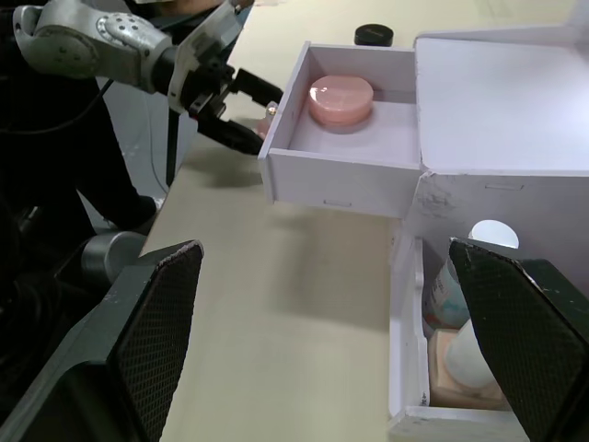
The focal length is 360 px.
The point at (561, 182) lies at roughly 19.0 cm from the camera.
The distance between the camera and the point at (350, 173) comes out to 22.8 cm.
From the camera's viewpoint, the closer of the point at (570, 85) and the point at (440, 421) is the point at (440, 421).
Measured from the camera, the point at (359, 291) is 29.4 cm away.
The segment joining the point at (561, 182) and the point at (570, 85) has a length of 10.4 cm.
